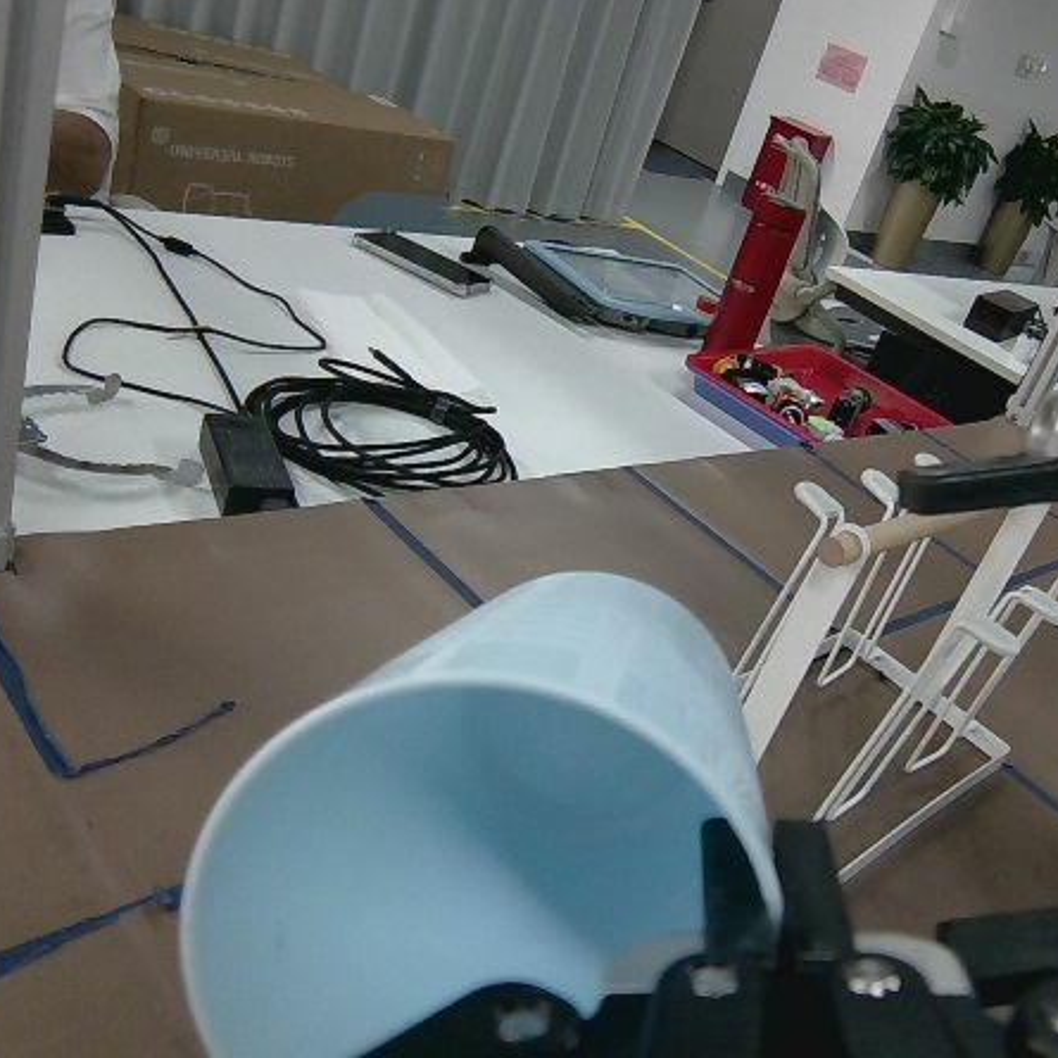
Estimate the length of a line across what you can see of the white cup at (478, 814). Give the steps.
Physical size ≈ 7.7 cm
Edges: (187, 877), (750, 756)
Apparent size = √((750 - 187)² + (877 - 756)²) = 576 px
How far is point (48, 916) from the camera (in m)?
0.391
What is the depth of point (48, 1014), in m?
0.361
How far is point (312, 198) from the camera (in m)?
2.984
